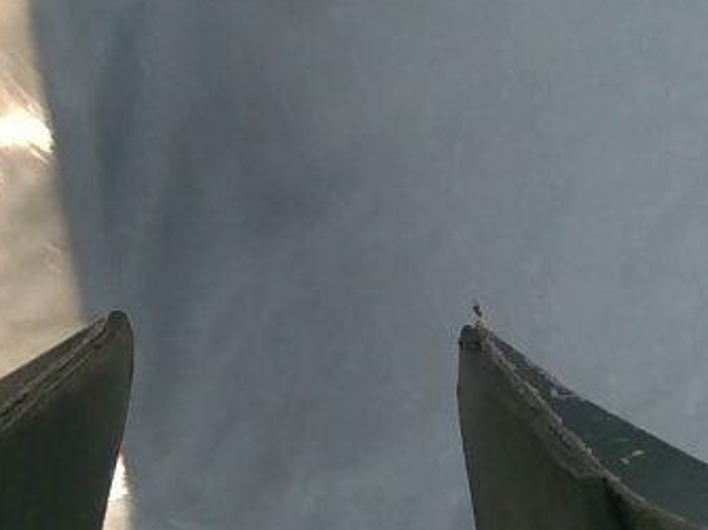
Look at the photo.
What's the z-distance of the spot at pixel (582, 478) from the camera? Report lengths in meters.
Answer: 0.082 m
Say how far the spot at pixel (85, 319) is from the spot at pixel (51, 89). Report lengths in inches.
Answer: 2.5 in
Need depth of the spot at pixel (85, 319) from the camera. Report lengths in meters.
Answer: 0.226 m
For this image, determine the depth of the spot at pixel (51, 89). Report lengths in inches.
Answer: 8.4 in
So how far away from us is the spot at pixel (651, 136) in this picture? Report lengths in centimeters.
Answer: 26.9 cm
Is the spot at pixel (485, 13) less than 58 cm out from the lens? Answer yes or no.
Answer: Yes
